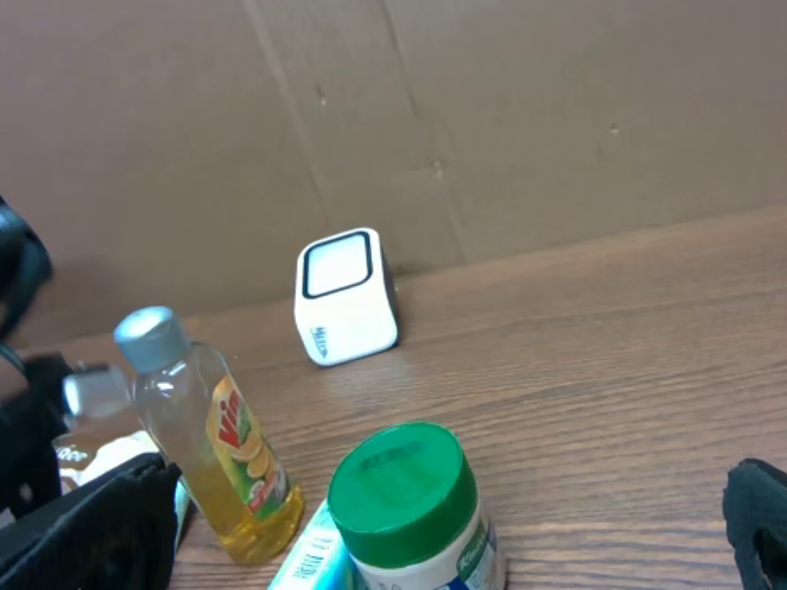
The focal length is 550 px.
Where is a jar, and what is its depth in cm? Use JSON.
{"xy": [404, 499], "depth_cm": 23.6}
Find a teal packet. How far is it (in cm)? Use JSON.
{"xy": [318, 565], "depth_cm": 26.0}
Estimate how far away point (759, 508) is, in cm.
8.5
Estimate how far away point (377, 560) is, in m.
0.230
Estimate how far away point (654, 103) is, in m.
0.545
